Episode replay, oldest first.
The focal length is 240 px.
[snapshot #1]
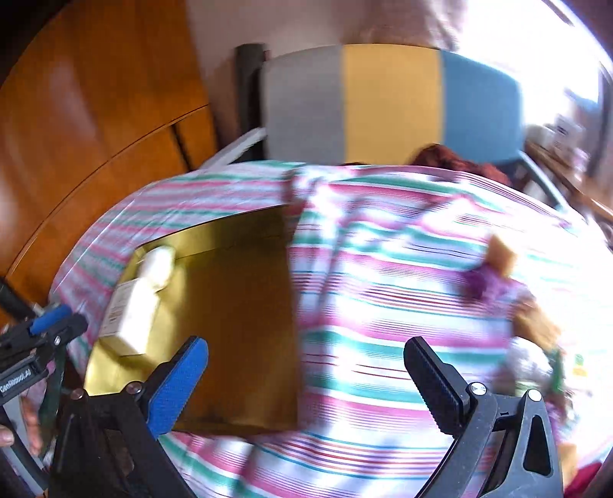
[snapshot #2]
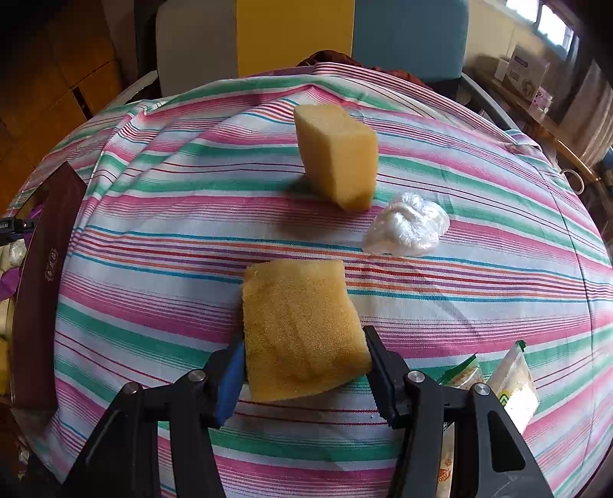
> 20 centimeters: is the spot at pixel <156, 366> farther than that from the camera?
no
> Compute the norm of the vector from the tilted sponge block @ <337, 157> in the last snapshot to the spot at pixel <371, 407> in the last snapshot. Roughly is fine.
14 centimeters
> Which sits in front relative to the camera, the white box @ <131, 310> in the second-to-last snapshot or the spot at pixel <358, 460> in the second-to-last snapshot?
the spot at pixel <358, 460> in the second-to-last snapshot
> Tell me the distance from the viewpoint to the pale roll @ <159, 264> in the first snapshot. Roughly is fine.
31 centimeters
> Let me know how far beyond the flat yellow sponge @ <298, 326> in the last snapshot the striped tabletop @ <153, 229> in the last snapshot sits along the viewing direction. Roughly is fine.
6 centimeters
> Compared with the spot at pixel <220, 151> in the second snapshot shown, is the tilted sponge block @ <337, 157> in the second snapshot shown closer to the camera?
yes
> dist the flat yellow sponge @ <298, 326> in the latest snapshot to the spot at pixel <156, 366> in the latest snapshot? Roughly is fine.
10 centimeters
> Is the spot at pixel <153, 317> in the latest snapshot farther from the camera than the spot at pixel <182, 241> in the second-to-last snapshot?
no
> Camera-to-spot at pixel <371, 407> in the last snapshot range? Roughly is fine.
11 centimeters
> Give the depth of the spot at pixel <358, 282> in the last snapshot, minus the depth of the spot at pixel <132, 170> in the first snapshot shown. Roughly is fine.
-65 centimeters
